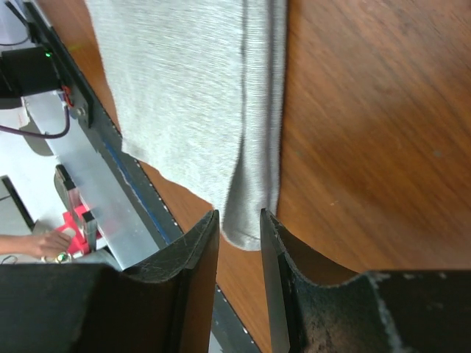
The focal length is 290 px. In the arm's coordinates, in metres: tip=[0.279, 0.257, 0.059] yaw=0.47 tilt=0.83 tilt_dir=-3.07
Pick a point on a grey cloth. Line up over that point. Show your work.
Grey cloth: pixel (193, 66)
Going straight down, the gripper lands at: (297, 177)
Error right in the picture ~ -0.088 m
Error up in the picture ~ 0.054 m
Picture right, in the arm's axes = (cos(yaw), sin(yaw)) = (cos(0.47), sin(0.47)) = (0.892, 0.453)
Picture up, in the arm's axes = (-sin(yaw), cos(yaw)) = (-0.453, 0.892)
Move = error right * picture right + error up * picture up = -0.088 * (0.892, 0.453) + 0.054 * (-0.453, 0.892) = (-0.103, 0.008) m
New position = tip + move = (0.279, 0.257) + (-0.103, 0.008) = (0.176, 0.265) m
Length of the move = sqrt((-0.103)**2 + 0.008**2) = 0.103 m
Lined up already (within 0.02 m)? 0.103 >= 0.02, so no
